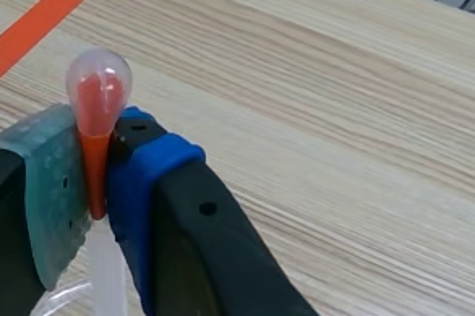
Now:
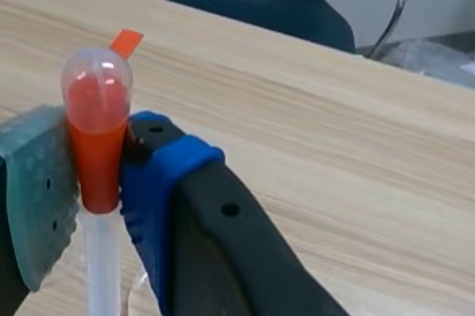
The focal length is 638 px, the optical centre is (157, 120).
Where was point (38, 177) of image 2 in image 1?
on the gripper
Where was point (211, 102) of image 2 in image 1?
[207, 52]
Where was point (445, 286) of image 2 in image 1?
out of view
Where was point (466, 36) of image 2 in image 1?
out of view
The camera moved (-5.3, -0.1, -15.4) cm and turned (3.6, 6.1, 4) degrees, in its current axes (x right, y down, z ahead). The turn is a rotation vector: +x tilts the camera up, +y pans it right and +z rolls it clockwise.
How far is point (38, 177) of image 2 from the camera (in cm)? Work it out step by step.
In image 1: it moves with the camera, so can't triangulate
Depth by eye ≈ 9.7 cm
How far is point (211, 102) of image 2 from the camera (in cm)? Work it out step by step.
In image 1: (207, 52)
Lens distortion: small
With the camera's turn undone = (207, 52) rotated by (-3.6, -6.1, -4) degrees = (135, 92)
Shift in x = 135 - 211 = -76 px
Pixels from centre = 135 - 157 = -22 px
Depth = (focal length · move right - pixels from centre · move ahead) / shift = (638 · (-5.3) - (-22) · (-15.4)) / (-76) = (-3381.4 - 338.8) / (-76) = -3720.2 / (-76) = 48.9 cm
